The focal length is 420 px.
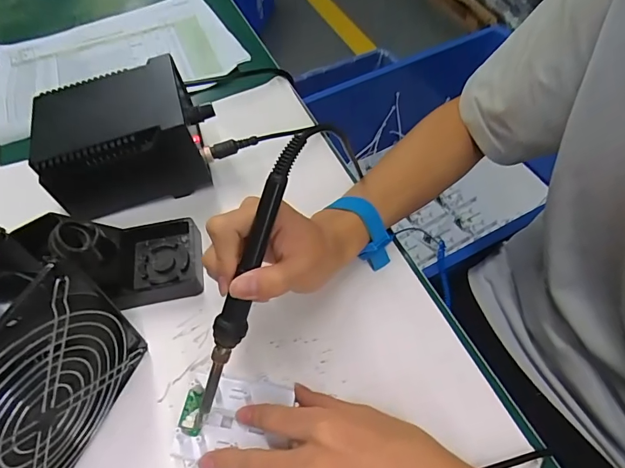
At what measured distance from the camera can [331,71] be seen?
3.896ft

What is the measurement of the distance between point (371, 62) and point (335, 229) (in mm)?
977

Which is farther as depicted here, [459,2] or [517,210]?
[459,2]

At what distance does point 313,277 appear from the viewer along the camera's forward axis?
11.89 inches

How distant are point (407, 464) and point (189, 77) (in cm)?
51.3

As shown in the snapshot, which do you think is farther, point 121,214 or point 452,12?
point 452,12

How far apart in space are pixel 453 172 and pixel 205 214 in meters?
0.26

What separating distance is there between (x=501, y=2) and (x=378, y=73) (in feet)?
2.74

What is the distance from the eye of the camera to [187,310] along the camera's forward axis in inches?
14.57

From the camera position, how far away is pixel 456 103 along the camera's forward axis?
1.421 ft

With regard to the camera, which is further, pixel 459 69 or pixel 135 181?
pixel 459 69

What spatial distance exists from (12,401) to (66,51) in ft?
1.72

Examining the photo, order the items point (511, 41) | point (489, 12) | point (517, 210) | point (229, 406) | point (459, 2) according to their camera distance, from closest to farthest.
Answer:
point (229, 406)
point (511, 41)
point (517, 210)
point (489, 12)
point (459, 2)

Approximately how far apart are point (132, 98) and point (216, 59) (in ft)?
0.55

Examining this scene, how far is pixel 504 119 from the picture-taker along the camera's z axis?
0.38 m

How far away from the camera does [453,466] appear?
245mm

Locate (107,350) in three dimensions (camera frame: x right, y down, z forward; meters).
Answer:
(-0.141, 0.080, 0.291)

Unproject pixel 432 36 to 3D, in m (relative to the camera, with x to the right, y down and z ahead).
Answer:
(0.464, -0.762, 1.630)

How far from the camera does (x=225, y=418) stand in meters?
0.32

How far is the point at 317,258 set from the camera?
0.31 m

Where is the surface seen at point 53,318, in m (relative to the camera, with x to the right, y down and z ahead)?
(-0.143, 0.047, 0.233)

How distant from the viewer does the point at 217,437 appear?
0.994 feet

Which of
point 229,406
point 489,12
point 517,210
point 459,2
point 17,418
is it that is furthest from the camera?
point 459,2
